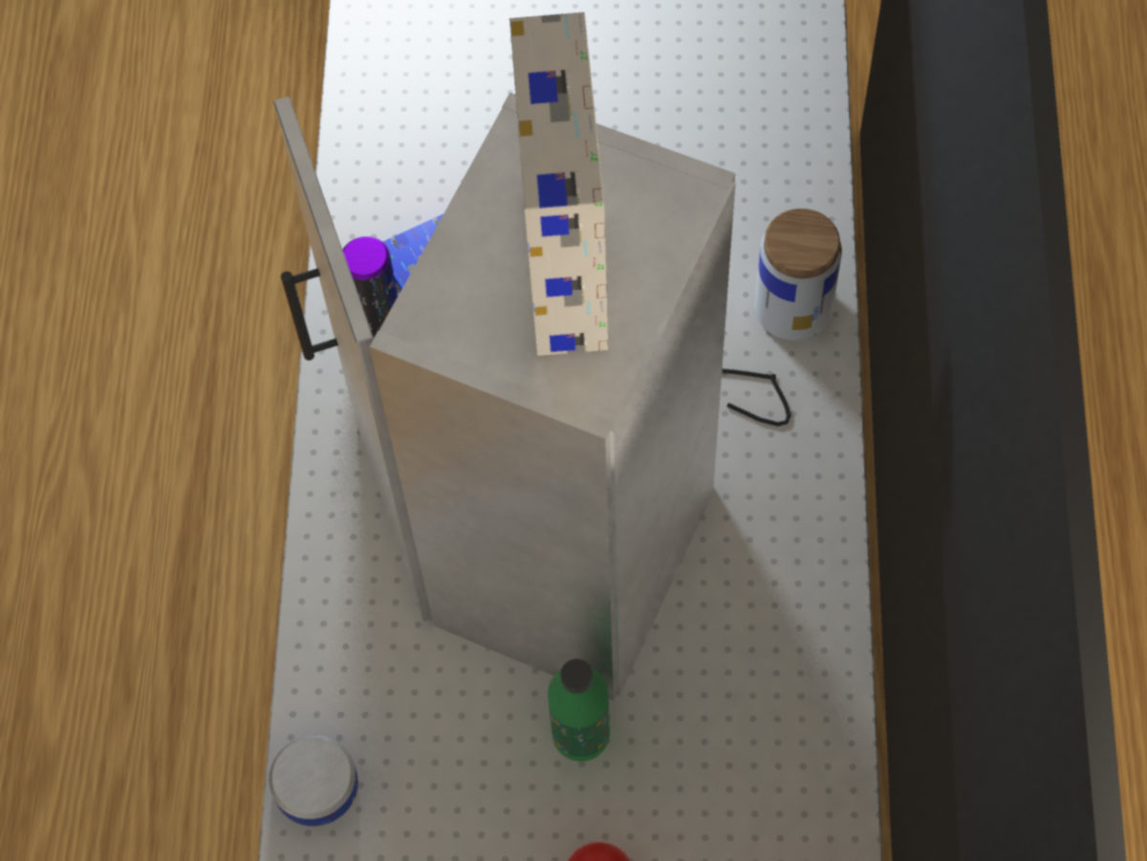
From the camera's viewpoint, the closer of the box @ (561,182) and the can @ (313,781) is the box.
The spot at pixel (502,616) and the can @ (313,781) sit about 0.8 ft from each other.
Relative to the camera, the spot at pixel (809,323) sits at a depth of 7.7 ft.
Looking at the spot at pixel (70,717) and the bottle @ (579,711), what sits nearer the lens is the bottle @ (579,711).
In this image, the depth of the spot at pixel (200,479) is roughly 10.1 ft.
The spot at pixel (1126,132) sits 10.8 ft from the camera.
The camera's distance to the spot at pixel (502,616) comes out to 7.0 ft.
For the spot at pixel (544,386) versus the spot at pixel (23,691), the deeper object is the spot at pixel (23,691).
